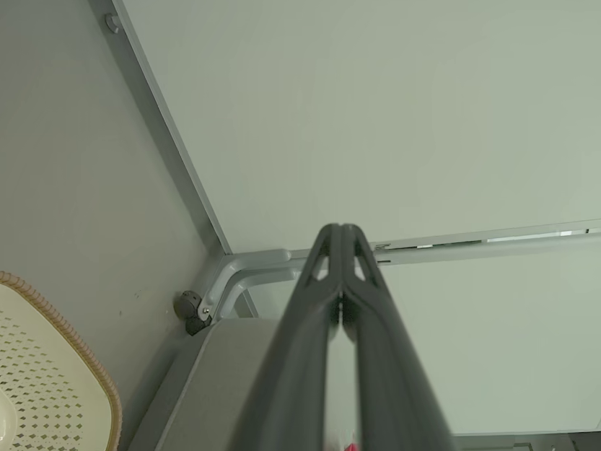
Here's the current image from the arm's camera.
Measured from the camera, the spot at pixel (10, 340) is 43 centimeters away.
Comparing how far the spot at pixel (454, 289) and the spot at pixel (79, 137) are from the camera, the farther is the spot at pixel (454, 289).
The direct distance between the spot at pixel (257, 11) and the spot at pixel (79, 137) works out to 39 centimeters.
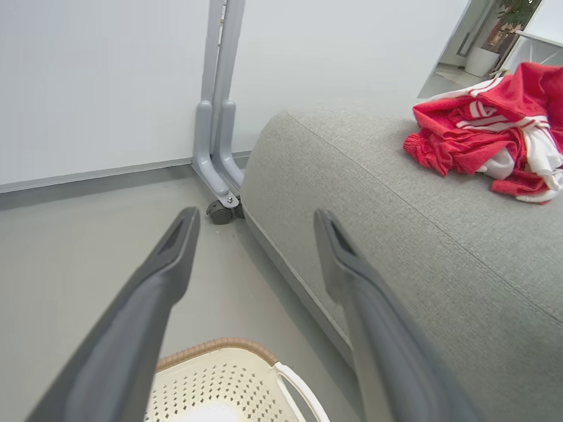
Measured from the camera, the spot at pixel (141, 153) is 66 centimeters away.
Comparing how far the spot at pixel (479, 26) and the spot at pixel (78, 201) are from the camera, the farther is the spot at pixel (479, 26).
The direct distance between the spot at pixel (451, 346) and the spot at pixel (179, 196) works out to 63 centimeters.
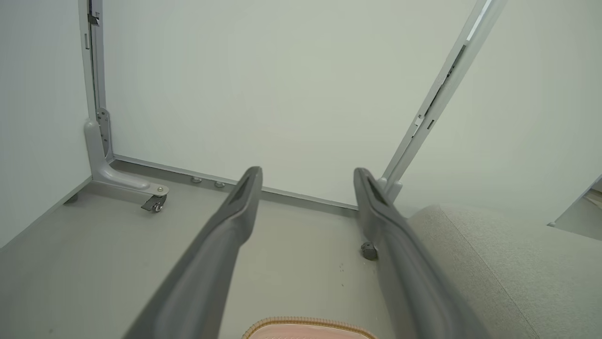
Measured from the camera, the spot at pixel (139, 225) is 66 centimeters away.
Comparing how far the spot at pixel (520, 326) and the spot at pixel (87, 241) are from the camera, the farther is the spot at pixel (87, 241).
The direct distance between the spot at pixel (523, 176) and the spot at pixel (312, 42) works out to 101 centimeters.
